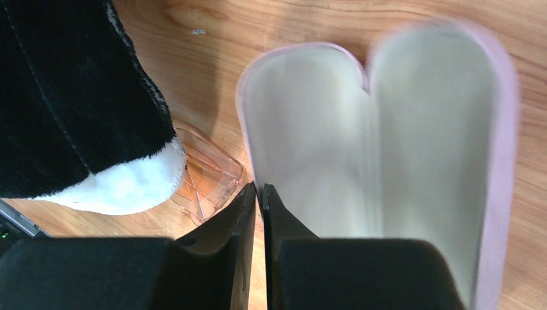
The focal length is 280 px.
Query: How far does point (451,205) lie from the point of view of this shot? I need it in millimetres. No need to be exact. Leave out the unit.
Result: 134
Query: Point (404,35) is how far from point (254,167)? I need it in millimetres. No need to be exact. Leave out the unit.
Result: 100
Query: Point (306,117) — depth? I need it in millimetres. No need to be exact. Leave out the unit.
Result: 149
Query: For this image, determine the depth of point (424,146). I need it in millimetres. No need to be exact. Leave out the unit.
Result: 134
